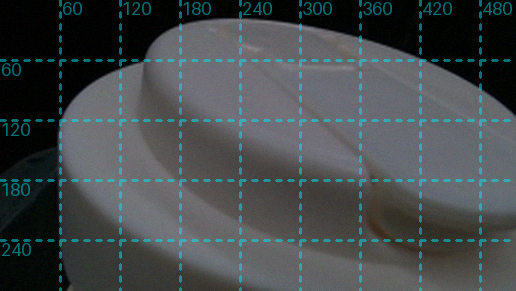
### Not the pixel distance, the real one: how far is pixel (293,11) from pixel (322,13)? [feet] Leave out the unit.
0.4

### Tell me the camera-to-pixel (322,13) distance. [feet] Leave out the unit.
5.2

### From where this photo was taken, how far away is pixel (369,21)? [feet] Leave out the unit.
5.0

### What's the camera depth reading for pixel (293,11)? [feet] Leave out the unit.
5.1

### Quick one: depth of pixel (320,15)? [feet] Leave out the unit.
5.3

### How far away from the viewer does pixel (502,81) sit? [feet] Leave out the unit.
4.7

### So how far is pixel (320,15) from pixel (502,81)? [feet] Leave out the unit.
2.1

